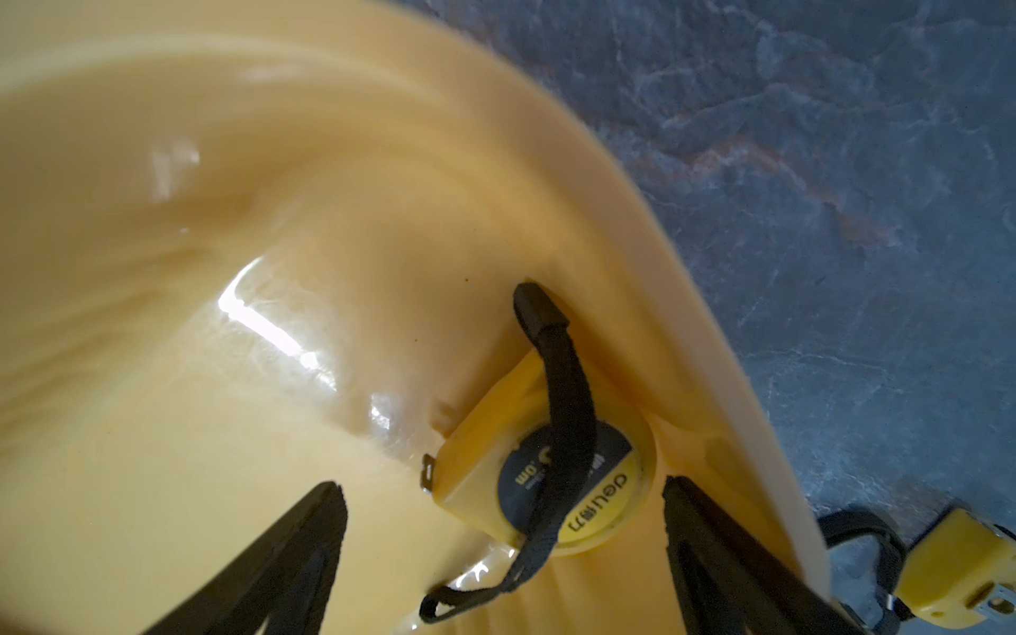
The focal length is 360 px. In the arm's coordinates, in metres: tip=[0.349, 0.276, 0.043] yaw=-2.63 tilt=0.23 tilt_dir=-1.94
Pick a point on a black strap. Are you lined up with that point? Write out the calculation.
Black strap: pixel (541, 318)
Where the gripper would land: (502, 508)
Error right in the picture ≈ 0.011 m
Error up in the picture ≈ 0.046 m
Picture right, in the arm's axes = (cos(yaw), sin(yaw)) = (cos(-2.63), sin(-2.63)) = (-0.872, -0.490)
Picture up, in the arm's axes = (-sin(yaw), cos(yaw)) = (0.490, -0.872)
Move = error right * picture right + error up * picture up = 0.011 * (-0.872, -0.490) + 0.046 * (0.490, -0.872) = (0.013, -0.046) m
Target = tip + move = (0.349, 0.276) + (0.013, -0.046) = (0.362, 0.230) m
Distance to move = sqrt(0.013^2 + (-0.046)^2) = 0.048 m
Lined up (within 0.02 m)? 0.048 >= 0.02, so no
